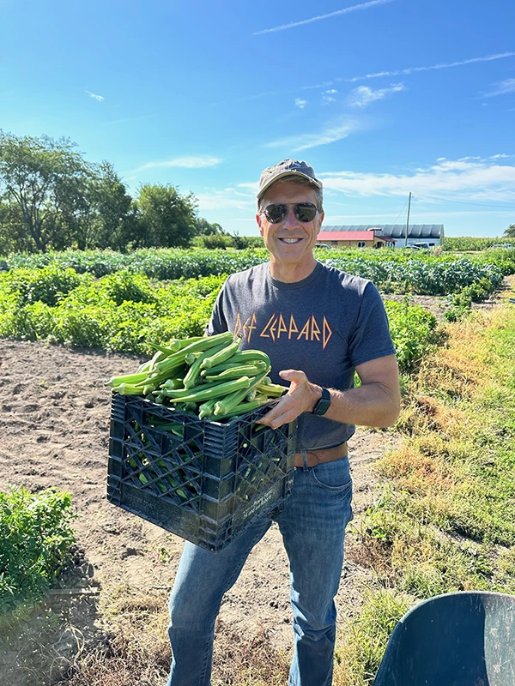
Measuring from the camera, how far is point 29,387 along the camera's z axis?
24.1 ft

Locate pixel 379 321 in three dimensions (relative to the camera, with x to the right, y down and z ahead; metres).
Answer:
(0.62, -0.11, 2.30)

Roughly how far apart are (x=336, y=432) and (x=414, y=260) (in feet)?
93.8

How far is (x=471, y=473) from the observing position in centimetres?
495

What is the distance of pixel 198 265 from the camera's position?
2641 centimetres

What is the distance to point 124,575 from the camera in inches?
139

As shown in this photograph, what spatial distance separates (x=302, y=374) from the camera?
1.94 metres

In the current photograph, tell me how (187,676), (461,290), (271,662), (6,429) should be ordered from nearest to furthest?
(187,676) → (271,662) → (6,429) → (461,290)

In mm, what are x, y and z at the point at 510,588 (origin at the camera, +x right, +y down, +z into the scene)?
(1926, 1874, 3443)

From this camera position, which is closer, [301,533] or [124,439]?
[124,439]

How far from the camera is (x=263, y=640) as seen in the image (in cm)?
299

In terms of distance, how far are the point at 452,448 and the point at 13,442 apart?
5.31 m

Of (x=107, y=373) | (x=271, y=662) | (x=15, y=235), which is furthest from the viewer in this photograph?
(x=15, y=235)

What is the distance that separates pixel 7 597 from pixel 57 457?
266cm

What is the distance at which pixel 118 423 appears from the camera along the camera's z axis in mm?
1832

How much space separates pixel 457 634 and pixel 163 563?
242cm

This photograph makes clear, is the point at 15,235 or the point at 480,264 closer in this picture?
the point at 480,264

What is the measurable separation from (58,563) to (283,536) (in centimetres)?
203

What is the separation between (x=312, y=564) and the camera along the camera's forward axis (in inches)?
86.7

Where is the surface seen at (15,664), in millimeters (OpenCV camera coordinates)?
(-1442, 1924, 2697)

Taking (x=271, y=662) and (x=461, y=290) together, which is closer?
(x=271, y=662)

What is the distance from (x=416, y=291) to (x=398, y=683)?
22865 millimetres

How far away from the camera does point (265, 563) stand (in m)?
3.76
